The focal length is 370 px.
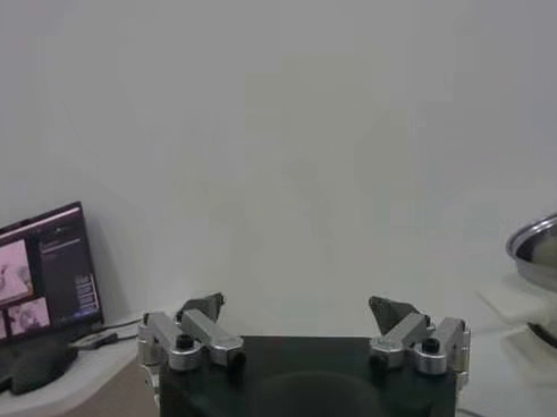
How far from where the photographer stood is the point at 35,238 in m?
0.76

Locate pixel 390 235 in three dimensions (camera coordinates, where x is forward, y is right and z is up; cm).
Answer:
(66.7, 20.2, -4.8)

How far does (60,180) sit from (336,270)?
598 millimetres

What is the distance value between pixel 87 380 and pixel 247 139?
0.46 meters

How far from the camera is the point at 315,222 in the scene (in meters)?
0.69

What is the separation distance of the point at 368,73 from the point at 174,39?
0.38 m

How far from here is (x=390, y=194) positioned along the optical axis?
0.66 m

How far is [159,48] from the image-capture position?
28.63 inches

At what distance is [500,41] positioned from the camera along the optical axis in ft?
1.99

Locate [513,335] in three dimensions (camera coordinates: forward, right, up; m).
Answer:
(0.366, 0.235, -0.128)

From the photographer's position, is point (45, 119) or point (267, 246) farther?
point (45, 119)

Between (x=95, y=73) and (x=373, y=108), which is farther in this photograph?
(x=95, y=73)

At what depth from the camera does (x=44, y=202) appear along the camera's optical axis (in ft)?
2.61

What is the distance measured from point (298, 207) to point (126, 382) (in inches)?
15.37

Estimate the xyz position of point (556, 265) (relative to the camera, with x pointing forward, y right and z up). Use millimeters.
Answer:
(404, 307, -63)

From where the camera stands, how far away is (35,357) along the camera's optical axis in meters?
0.49

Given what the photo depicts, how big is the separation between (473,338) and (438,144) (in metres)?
0.35

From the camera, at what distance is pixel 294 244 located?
70.2 centimetres

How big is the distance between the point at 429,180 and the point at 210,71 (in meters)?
0.45

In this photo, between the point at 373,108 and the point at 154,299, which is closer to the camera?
the point at 373,108

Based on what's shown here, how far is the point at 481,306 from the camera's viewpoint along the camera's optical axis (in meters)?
0.64
